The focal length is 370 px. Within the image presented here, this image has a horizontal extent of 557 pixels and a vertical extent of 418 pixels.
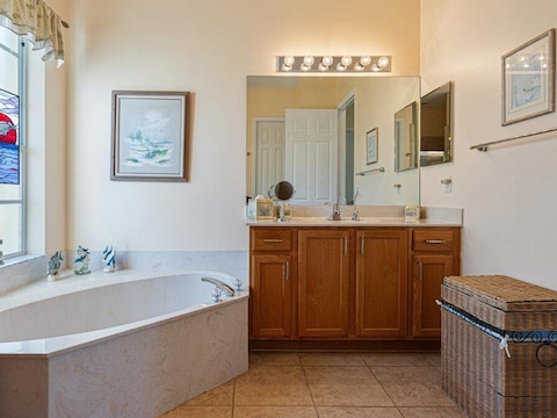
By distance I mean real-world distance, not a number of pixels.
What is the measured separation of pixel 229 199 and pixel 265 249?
0.64 m

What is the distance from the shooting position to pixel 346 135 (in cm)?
297

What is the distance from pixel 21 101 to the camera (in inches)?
97.2

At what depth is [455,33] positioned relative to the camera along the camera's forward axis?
258cm

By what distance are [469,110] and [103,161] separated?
2604mm

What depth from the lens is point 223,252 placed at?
2.94m

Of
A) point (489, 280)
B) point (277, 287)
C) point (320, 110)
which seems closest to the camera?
point (489, 280)

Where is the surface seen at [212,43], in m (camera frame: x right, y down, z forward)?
(-0.52, -1.30, 2.87)

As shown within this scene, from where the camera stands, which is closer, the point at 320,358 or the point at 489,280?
the point at 489,280

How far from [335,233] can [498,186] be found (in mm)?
945

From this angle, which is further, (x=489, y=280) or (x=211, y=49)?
(x=211, y=49)

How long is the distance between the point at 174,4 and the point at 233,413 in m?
2.84

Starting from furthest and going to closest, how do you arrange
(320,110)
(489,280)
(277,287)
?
(320,110)
(277,287)
(489,280)

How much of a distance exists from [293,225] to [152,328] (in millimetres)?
1113

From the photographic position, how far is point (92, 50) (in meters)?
2.78

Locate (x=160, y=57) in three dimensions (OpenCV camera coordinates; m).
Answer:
(-0.92, -1.18, 2.84)

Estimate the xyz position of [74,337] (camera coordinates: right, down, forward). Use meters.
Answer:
(-0.86, 0.54, 1.53)

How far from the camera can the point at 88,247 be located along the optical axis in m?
2.83

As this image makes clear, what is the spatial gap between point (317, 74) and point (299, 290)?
1669 mm

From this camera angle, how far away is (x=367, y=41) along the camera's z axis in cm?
301

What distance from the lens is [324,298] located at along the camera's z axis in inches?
99.7

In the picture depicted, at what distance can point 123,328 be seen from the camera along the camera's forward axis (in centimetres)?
164

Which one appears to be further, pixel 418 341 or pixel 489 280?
pixel 418 341
